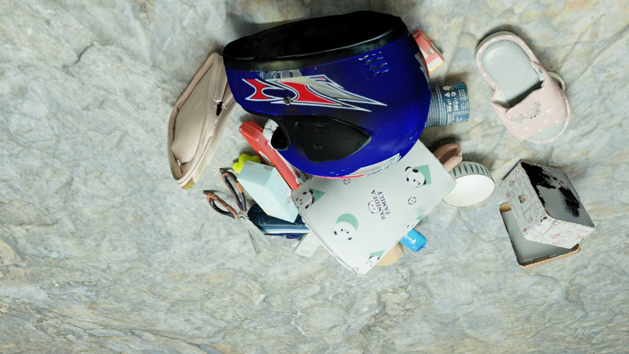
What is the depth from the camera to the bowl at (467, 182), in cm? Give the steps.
Edges: (443, 199), (490, 172)
Actual span across the line of sight ≈ 12.1 cm
Apparent span = √((490 − 443)² + (199 − 172)²) = 54 px
Focal length ≈ 450 px
Distance = focal length × actual span / apparent span = 450 × 12.1 / 54 = 100.8 cm
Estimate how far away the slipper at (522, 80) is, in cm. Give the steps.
Edges: (477, 46), (563, 132)
Actual span across the line of sight ≈ 22.2 cm
Apparent span = √((563 − 477)² + (132 − 46)²) = 122 px
Distance = focal length × actual span / apparent span = 450 × 22.2 / 122 = 81.9 cm
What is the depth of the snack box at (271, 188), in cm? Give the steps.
Edges: (245, 162), (296, 219)
Actual span across the line of sight ≈ 16.6 cm
Apparent span = √((296 − 245)² + (219 − 162)²) = 76 px
Distance = focal length × actual span / apparent span = 450 × 16.6 / 76 = 98.3 cm
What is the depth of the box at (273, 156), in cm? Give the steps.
Edges: (243, 123), (301, 185)
Actual span across the line of sight ≈ 17.9 cm
Apparent span = √((301 − 243)² + (185 − 123)²) = 85 px
Distance = focal length × actual span / apparent span = 450 × 17.9 / 85 = 94.8 cm
